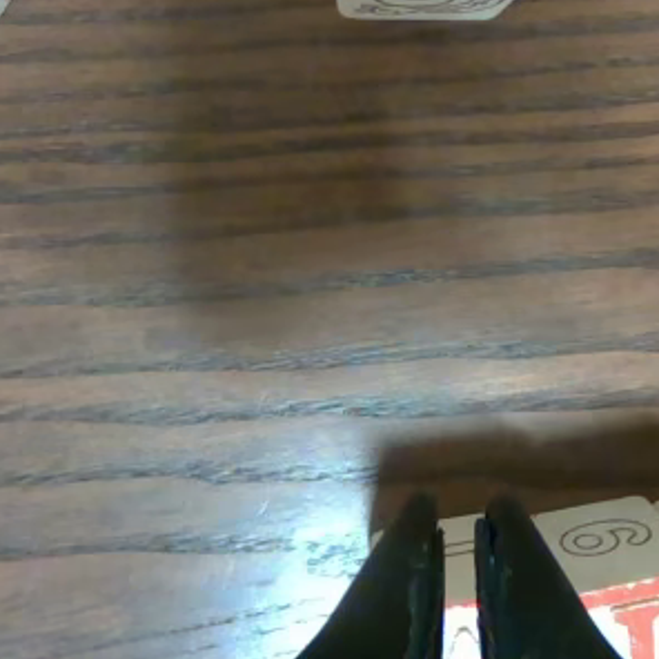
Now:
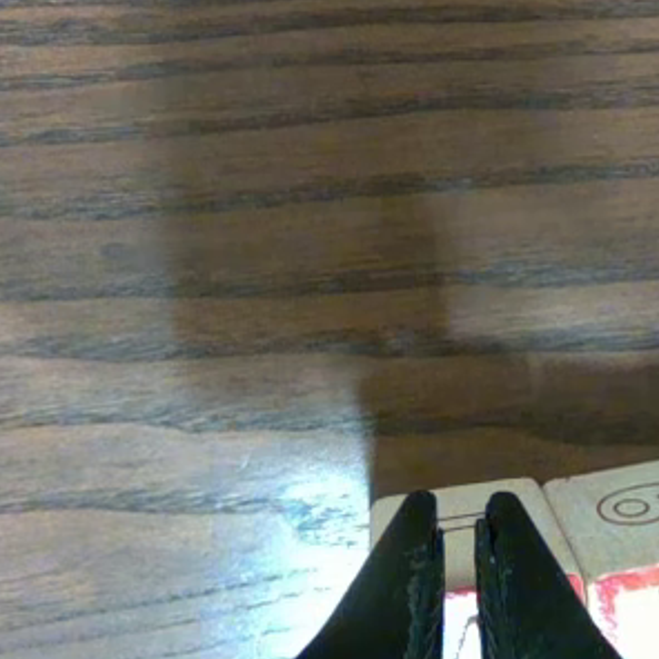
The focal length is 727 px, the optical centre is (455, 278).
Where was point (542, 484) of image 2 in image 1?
hidden
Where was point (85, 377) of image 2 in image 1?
[128, 438]
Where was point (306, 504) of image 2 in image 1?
[314, 543]
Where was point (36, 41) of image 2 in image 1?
[96, 159]
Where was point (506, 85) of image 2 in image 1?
[485, 195]
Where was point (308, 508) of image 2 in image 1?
[315, 546]
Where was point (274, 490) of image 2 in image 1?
[287, 532]
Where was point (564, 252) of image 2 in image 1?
[531, 330]
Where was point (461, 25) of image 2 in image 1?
[449, 147]
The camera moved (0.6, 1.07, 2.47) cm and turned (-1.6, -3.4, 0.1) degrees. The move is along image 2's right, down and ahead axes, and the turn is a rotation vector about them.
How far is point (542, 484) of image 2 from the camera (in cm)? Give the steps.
In image 1: hidden, so can't triangulate
Depth ≈ 12.8 cm
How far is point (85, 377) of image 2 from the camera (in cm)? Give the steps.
In image 1: (128, 438)
Lens distortion: small
With the camera's turn undone = (128, 438) rotated by (1.6, 3.4, -0.1) degrees = (180, 414)
Parallax in x = 180 − 85 = 95 px
Pixels from centre = 180 − 455 = -275 px
Depth = (focal length × move right − pixels from centre × move ahead) ÷ parallax = (727 × 0.6 − (-275) × 2.47) ÷ 95 = (436.2 − (-679.25)) ÷ 95 = 1115.45 ÷ 95 = 11.7 cm
